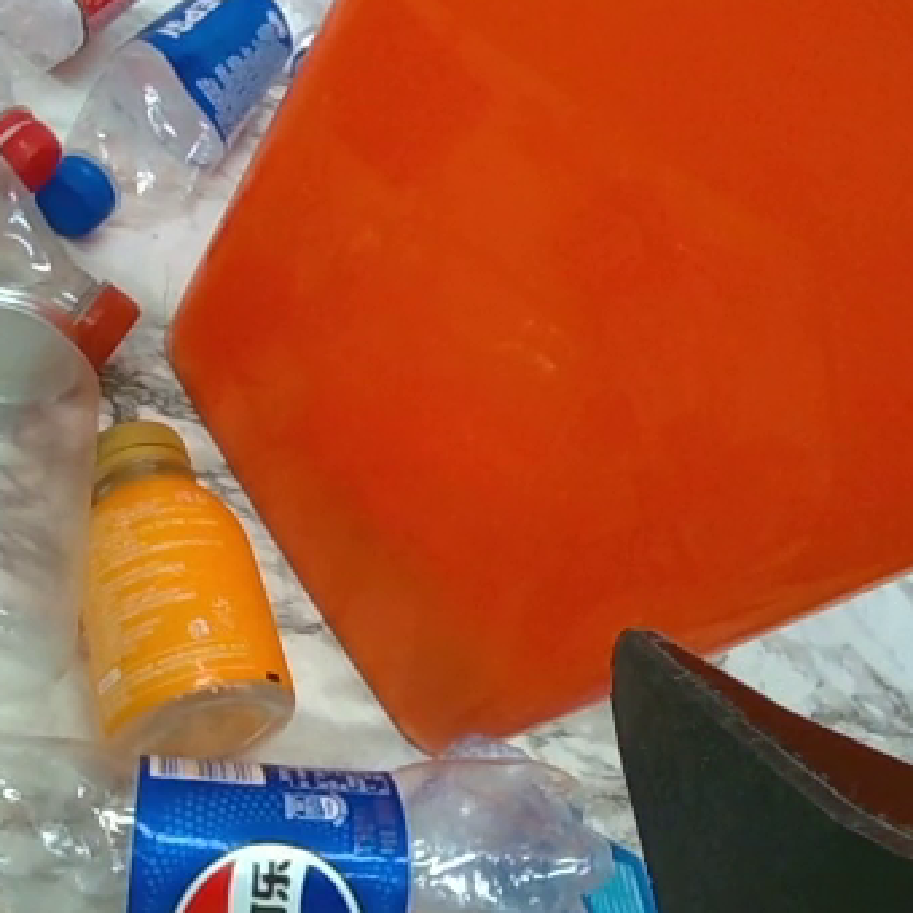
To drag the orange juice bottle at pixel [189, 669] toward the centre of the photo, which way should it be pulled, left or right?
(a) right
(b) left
a
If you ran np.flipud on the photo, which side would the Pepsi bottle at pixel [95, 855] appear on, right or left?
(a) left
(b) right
a
